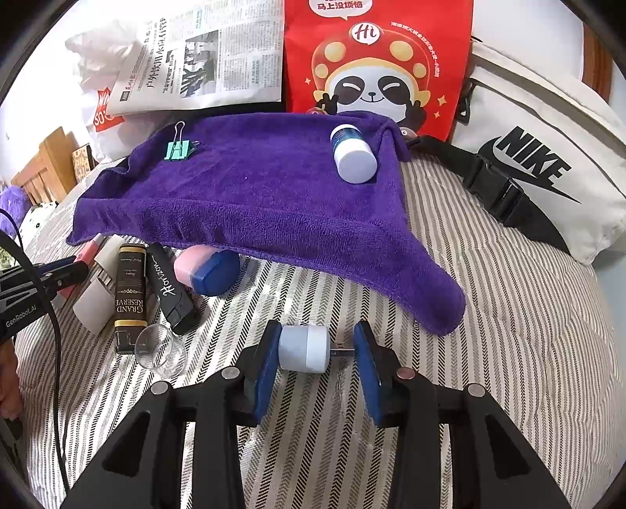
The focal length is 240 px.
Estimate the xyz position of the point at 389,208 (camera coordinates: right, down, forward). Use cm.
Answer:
(4.3, -3.5, 13.8)

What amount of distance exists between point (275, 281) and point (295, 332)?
0.048 meters

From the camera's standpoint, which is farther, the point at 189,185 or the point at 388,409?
the point at 189,185

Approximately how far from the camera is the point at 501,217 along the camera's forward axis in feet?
0.626

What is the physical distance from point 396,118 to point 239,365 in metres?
0.310

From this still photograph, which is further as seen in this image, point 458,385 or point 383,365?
point 458,385

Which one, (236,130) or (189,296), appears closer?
(189,296)

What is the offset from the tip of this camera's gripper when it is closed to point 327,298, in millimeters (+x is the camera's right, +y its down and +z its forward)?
(4, -18, 9)

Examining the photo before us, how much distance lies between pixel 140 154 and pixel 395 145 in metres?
0.326

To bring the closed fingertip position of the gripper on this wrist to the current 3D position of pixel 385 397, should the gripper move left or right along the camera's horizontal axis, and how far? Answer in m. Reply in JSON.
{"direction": "right", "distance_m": 0.021}

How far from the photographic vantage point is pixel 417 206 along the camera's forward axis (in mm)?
201

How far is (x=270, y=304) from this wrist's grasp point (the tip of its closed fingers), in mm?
33

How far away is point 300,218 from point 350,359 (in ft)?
0.258

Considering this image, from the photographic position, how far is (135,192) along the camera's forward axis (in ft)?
0.705

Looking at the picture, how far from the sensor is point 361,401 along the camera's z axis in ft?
0.337

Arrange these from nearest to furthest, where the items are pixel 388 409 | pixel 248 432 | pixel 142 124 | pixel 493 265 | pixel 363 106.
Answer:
pixel 388 409
pixel 248 432
pixel 493 265
pixel 363 106
pixel 142 124

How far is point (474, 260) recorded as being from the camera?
161 millimetres

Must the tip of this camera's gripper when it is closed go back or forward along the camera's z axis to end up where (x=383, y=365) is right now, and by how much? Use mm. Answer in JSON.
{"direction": "back", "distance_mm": 46}

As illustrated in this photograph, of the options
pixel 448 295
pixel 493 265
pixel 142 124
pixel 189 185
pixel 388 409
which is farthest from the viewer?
pixel 142 124

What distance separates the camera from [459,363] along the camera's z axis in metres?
0.111

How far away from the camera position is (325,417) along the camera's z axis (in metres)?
0.098

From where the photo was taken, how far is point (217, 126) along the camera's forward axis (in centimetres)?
27.7

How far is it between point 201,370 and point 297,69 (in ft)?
1.069

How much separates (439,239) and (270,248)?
0.130m

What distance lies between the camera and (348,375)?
111mm

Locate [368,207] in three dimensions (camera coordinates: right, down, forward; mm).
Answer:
(40, -47, 186)

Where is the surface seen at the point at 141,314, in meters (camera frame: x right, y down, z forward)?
(-0.109, 0.030, 0.117)
